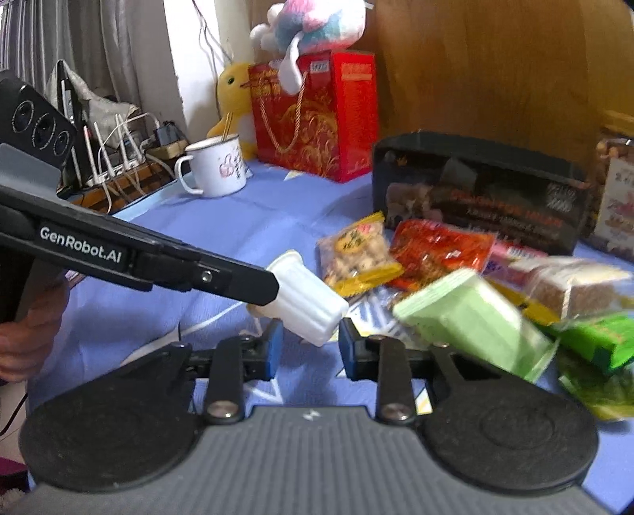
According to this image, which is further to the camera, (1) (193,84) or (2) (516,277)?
(1) (193,84)

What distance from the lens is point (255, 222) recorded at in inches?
13.18

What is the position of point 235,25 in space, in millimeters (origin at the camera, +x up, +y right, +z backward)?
(576, -189, -549)

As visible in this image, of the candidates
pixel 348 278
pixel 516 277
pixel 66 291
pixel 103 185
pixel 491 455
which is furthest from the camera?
pixel 103 185

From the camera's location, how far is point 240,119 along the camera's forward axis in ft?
1.676

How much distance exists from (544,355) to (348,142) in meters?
0.363

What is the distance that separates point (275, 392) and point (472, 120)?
0.419 metres

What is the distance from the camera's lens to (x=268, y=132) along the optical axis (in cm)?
47.4

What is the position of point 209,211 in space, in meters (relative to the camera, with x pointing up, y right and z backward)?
(0.063, -0.141, -0.393)

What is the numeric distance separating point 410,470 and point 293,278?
4.44 inches

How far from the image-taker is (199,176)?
42.0cm

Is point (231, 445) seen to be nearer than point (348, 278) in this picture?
Yes

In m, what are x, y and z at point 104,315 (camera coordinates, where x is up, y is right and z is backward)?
(-0.058, -0.202, -0.233)

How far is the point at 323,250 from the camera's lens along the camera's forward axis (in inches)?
9.94

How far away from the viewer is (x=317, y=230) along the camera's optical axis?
0.973ft

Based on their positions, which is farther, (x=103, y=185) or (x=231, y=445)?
(x=103, y=185)

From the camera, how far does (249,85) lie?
1.516 feet

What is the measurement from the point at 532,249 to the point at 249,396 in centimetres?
22.8

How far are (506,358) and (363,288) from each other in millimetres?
107

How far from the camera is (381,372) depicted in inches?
2.96

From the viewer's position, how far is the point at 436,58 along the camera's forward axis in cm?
32.7

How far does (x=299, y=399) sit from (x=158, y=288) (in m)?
0.185

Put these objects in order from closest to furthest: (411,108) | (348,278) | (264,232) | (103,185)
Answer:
(348,278) < (264,232) < (411,108) < (103,185)
